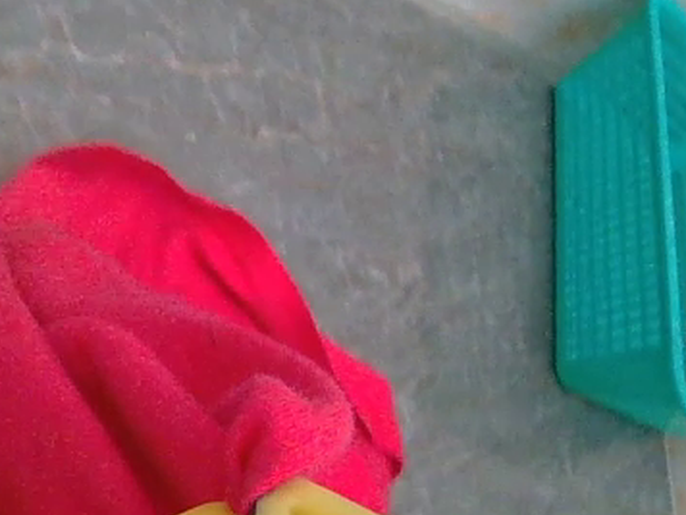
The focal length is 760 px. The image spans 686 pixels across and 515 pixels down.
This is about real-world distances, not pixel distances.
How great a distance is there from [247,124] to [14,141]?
142 mm

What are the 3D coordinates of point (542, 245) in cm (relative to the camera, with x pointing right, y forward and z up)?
(15.8, 63.5, 1.0)

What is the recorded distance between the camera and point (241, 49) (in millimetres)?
438

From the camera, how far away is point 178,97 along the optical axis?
39.6cm

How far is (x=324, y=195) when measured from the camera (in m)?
0.464

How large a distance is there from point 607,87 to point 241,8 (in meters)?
0.333

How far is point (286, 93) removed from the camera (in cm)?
45.7

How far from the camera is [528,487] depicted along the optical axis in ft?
1.823

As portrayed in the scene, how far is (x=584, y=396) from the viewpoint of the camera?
63.6 centimetres

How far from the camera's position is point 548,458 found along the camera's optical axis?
22.81 inches

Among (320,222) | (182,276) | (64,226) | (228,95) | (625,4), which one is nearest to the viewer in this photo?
(64,226)

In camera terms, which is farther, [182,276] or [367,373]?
[367,373]

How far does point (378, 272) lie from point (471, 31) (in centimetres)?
25.3

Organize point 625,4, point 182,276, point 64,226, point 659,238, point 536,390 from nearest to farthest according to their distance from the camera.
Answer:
point 64,226, point 182,276, point 659,238, point 536,390, point 625,4

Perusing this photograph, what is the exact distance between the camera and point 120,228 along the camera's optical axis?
0.331 metres

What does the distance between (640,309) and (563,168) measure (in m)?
0.156

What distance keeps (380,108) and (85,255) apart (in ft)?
0.917

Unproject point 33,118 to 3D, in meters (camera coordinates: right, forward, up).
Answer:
(-0.142, 0.333, 0.064)

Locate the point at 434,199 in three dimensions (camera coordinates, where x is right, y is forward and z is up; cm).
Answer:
(6.3, 54.4, 4.1)

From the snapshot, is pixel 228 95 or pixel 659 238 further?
pixel 659 238

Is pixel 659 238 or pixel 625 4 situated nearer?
pixel 659 238

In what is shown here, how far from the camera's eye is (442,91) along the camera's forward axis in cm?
58.0

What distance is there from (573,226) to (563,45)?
181mm
